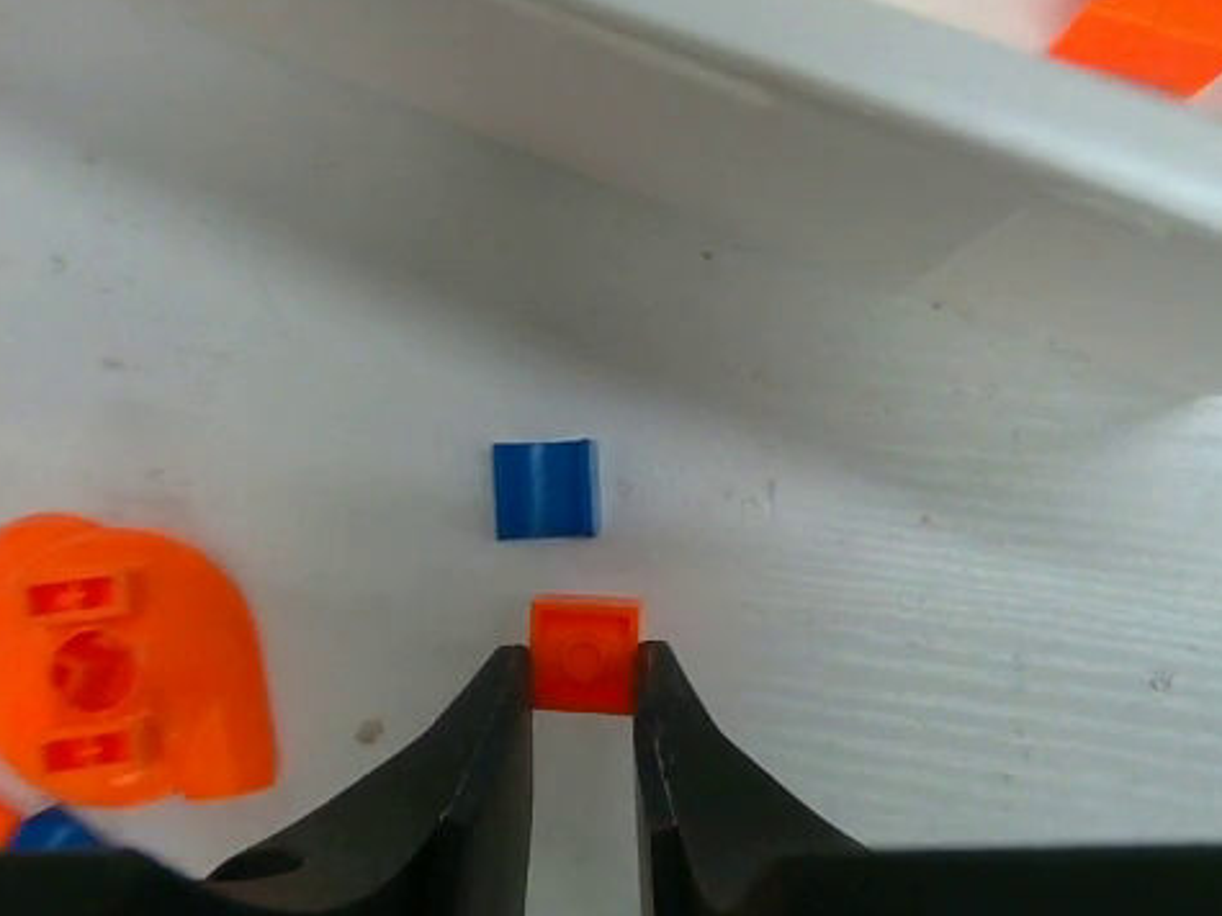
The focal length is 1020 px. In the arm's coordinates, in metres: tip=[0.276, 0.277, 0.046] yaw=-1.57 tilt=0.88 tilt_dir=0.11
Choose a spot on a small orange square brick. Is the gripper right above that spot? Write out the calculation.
Small orange square brick: at (585, 652)
Where the gripper would land: (587, 666)
Error right in the picture ≈ -0.001 m
Error up in the picture ≈ 0.002 m
Picture right, in the arm's axes = (cos(yaw), sin(yaw)) = (cos(-1.57), sin(-1.57)) = (0.001, -1.000)
Picture up, in the arm's axes = (-sin(yaw), cos(yaw)) = (1.000, 0.001)
Move = error right * picture right + error up * picture up = -0.001 * (0.001, -1.000) + 0.002 * (1.000, 0.001) = (0.002, 0.001) m
New position = tip + move = (0.276, 0.277) + (0.002, 0.001) = (0.278, 0.278) m
Length of the move = sqrt(0.002^2 + 0.001^2) = 0.002 m
Lined up (within 0.02 m)? 0.002 < 0.02, so yes
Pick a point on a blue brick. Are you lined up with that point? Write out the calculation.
Blue brick: at (544, 490)
Where the gripper would land: (587, 666)
Error right in the picture ≈ -0.009 m
Error up in the picture ≈ 0.026 m
Picture right, in the arm's axes = (cos(yaw), sin(yaw)) = (cos(-1.57), sin(-1.57)) = (0.001, -1.000)
Picture up, in the arm's axes = (-sin(yaw), cos(yaw)) = (1.000, 0.001)
Move = error right * picture right + error up * picture up = -0.009 * (0.001, -1.000) + 0.026 * (1.000, 0.001) = (0.026, 0.009) m
New position = tip + move = (0.276, 0.277) + (0.026, 0.009) = (0.302, 0.286) m
Length of the move = sqrt(0.026^2 + 0.009^2) = 0.028 m
Lined up (within 0.02 m)? 0.028 >= 0.02, so no
